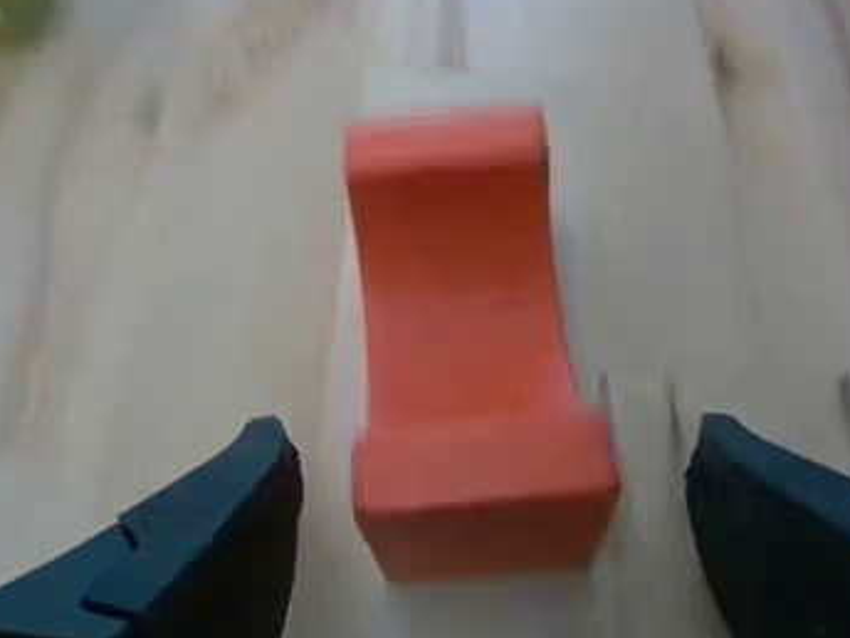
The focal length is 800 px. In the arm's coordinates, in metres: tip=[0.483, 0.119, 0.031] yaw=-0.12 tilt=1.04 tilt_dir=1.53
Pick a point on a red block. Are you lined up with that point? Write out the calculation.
Red block: at (473, 337)
Going straight down, the gripper lands at: (491, 462)
Error right in the image ≈ -0.002 m
Error up in the image ≈ 0.015 m
Image right, in the arm's axes = (cos(yaw), sin(yaw)) = (cos(-0.12), sin(-0.12)) = (0.993, -0.120)
Image up, in the arm's axes = (-sin(yaw), cos(yaw)) = (0.120, 0.993)
Move = error right * image right + error up * image up = -0.002 * (0.993, -0.120) + 0.015 * (0.120, 0.993) = (0.000, 0.015) m
Goal = tip + move = (0.483, 0.119) + (0.000, 0.015) = (0.483, 0.134) m
Length of the move = sqrt(0.000^2 + 0.015^2) = 0.015 m
Lined up (within 0.02 m)? 0.015 < 0.02, so yes
